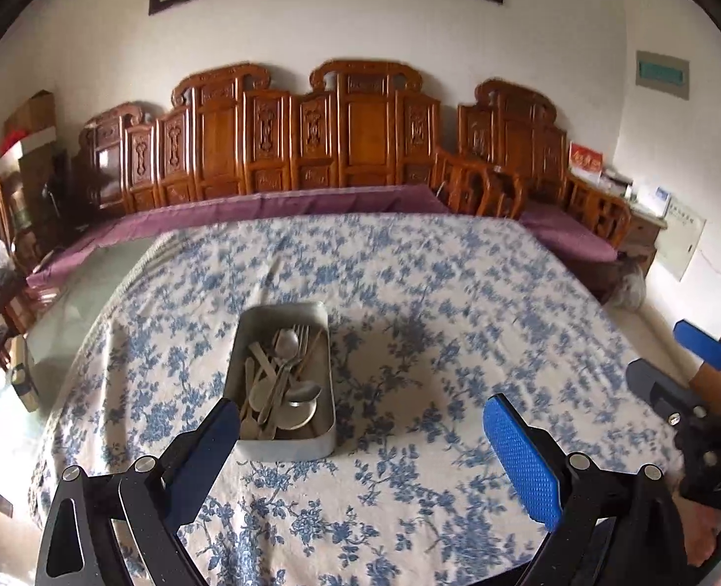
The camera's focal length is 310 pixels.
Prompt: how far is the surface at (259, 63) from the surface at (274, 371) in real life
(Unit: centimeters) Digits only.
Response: 146.5

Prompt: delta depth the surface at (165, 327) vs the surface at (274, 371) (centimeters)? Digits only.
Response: 8.5

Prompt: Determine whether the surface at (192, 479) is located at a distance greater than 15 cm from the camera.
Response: no

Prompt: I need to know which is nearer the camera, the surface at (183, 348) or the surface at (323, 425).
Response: surface at (323, 425)

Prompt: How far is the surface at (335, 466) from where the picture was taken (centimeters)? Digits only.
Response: 28.5

